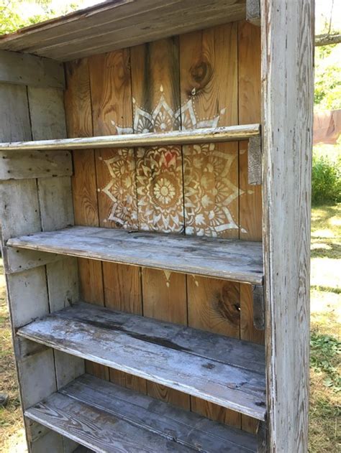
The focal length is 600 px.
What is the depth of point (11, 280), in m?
1.986
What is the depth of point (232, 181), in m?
1.763
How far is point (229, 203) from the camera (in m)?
1.778
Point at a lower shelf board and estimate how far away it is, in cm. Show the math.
Pixel: (160, 355)
Edges: (19, 329), (263, 383)
Size in the image = √((263 - 19)² + (383 - 329)²) = 250 px
True size ≈ 74.0 cm
Distance from the camera = focal length × true size / size in the image = 600 × 74.0 / 250 = 177.6 cm
